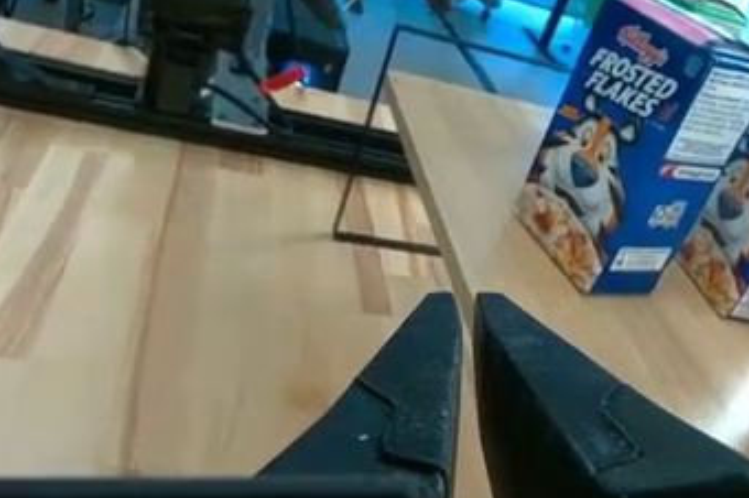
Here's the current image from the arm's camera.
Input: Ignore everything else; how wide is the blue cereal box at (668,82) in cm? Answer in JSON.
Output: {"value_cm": 8}
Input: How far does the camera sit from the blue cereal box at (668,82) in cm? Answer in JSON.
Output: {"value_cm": 29}
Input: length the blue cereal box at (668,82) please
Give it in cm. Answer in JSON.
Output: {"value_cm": 12}
